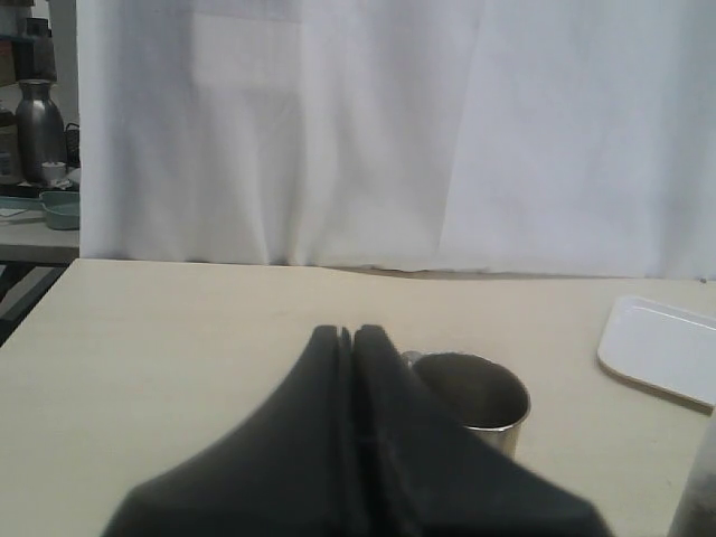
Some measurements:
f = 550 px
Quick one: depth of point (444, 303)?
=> 64.2cm
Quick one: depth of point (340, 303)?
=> 62.1cm
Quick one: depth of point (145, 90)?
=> 60.8cm
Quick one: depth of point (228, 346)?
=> 52.5cm
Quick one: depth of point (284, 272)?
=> 68.1cm
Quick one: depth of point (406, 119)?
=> 64.2cm
